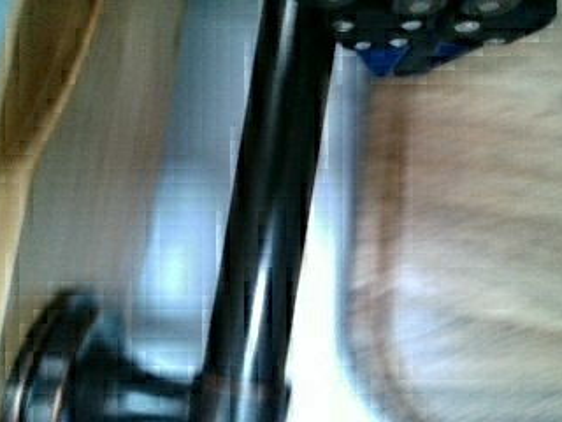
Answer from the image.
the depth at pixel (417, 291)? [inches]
8
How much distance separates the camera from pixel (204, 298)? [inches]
9
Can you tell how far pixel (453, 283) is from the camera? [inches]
8
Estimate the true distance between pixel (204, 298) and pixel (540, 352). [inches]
5
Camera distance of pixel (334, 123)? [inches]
9
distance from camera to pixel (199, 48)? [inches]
9
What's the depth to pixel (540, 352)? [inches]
8
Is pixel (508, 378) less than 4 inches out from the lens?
no
